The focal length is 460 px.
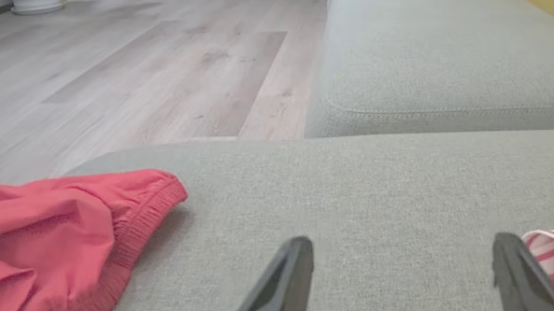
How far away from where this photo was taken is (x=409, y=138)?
460 millimetres

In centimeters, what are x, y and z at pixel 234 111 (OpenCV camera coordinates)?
(-12.9, -13.8, 158.8)

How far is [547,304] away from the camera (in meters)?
0.070

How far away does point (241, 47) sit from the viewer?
228.3 centimetres

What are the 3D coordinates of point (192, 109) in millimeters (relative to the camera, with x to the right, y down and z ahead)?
(-262, -145, 1642)

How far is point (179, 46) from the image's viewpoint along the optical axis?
2.367 meters

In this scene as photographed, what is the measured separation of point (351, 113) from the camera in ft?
2.106

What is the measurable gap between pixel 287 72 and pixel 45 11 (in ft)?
6.862

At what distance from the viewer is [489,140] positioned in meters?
0.426

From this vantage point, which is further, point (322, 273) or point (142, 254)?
point (142, 254)

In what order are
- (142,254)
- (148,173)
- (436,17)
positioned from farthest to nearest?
(436,17), (148,173), (142,254)

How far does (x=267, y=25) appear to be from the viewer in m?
2.635

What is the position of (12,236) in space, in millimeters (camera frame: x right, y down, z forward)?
(-153, 50, 310)

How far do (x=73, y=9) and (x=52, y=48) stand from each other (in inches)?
39.71

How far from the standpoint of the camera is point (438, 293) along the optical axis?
0.816 feet

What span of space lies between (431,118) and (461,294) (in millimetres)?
402

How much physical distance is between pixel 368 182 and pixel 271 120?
3.758 feet

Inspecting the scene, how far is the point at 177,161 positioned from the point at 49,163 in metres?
1.031

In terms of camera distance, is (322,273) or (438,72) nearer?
(322,273)

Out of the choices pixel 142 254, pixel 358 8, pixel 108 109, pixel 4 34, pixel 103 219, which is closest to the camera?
pixel 103 219

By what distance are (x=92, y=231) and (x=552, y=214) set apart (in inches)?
11.92

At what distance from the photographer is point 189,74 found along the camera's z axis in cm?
197.0

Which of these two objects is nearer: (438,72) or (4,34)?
(438,72)
